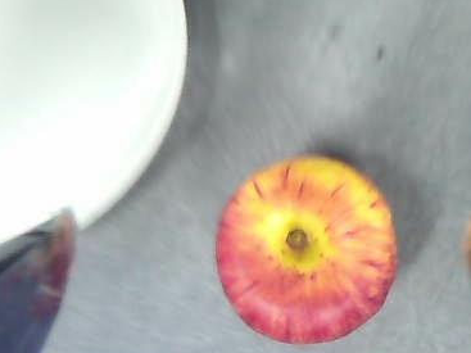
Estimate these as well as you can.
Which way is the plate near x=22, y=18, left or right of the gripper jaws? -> Left
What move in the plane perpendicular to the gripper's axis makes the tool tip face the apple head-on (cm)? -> 1.2 cm right, 4.5 cm down
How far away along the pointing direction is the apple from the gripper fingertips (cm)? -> 6.0 cm
